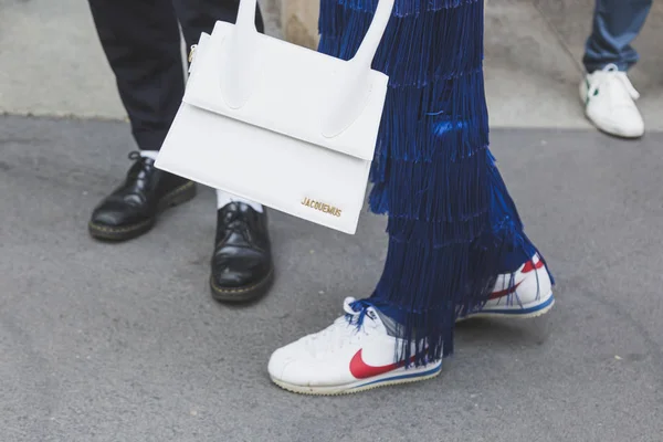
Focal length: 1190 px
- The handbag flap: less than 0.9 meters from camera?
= no
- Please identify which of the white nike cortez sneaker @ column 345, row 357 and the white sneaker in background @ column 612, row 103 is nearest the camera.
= white nike cortez sneaker
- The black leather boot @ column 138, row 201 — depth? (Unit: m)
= 2.05
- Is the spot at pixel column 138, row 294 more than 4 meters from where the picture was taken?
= no
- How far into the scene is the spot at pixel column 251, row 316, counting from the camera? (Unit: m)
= 1.86
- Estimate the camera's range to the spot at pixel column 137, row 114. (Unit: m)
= 2.06
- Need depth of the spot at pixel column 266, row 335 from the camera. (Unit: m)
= 1.82
